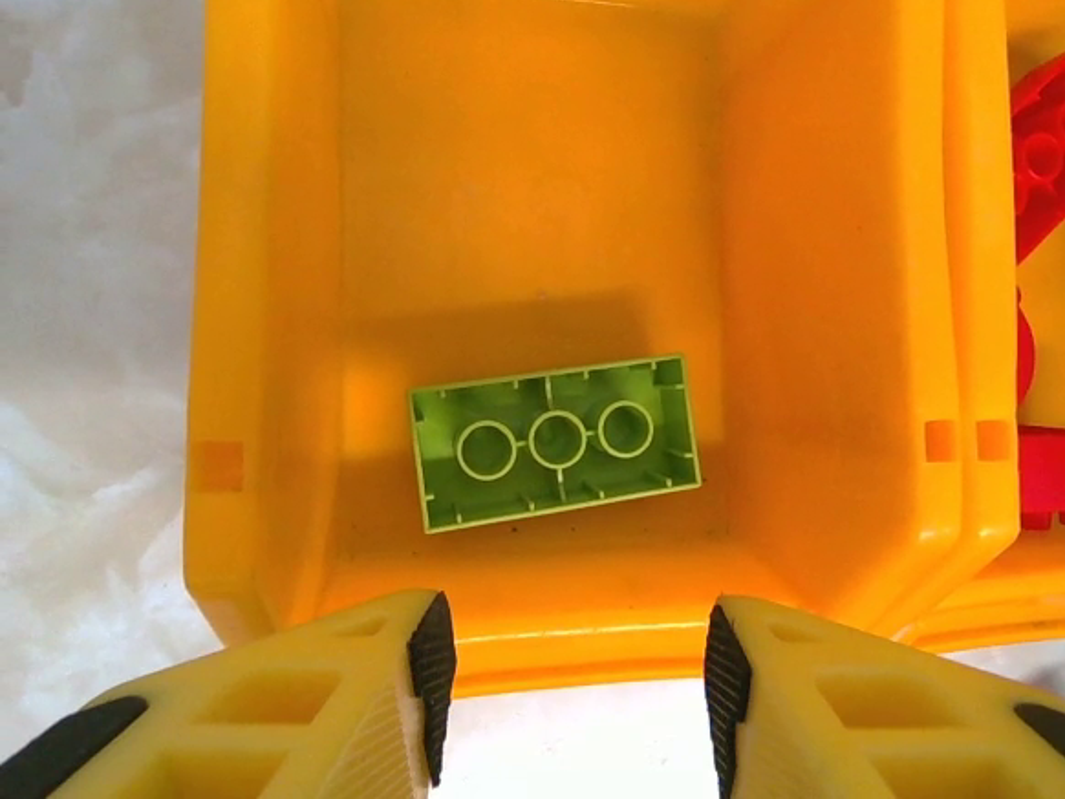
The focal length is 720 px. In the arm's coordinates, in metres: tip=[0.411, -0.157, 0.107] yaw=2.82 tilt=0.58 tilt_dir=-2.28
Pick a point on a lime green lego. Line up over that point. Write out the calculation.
Lime green lego: at (522, 447)
Going straight down, the gripper lands at: (495, 531)
Error right in the picture ≈ 0.003 m
Error up in the picture ≈ 0.021 m
Picture right, in the arm's axes = (cos(yaw), sin(yaw)) = (cos(2.82), sin(2.82)) = (-0.949, 0.316)
Picture up, in the arm's axes = (-sin(yaw), cos(yaw)) = (-0.316, -0.949)
Move = error right × picture right + error up × picture up = 0.003 × (-0.949, 0.316) + 0.021 × (-0.316, -0.949) = (-0.009, -0.019) m
New position = tip + move = (0.411, -0.157) + (-0.009, -0.019) = (0.402, -0.176) m
Distance to move = √((-0.009)² + (-0.019)²) = 0.021 m
Lined up already (within 0.02 m)? 0.021 ≥ 0.02, so no
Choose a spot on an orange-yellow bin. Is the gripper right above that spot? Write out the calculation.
Orange-yellow bin: at (505, 149)
Going straight down, the gripper lands at: (495, 531)
Error right in the picture ≈ 0.002 m
Error up in the picture ≈ 0.096 m
Picture right, in the arm's axes = (cos(yaw), sin(yaw)) = (cos(2.82), sin(2.82)) = (-0.949, 0.316)
Picture up, in the arm's axes = (-sin(yaw), cos(yaw)) = (-0.316, -0.949)
Move = error right × picture right + error up × picture up = 0.002 × (-0.949, 0.316) + 0.096 × (-0.316, -0.949) = (-0.032, -0.090) m
New position = tip + move = (0.411, -0.157) + (-0.032, -0.090) = (0.379, -0.247) m
Distance to move = √((-0.032)² + (-0.090)²) = 0.096 m
Lined up (within 0.02 m)? 0.096 ≥ 0.02, so no
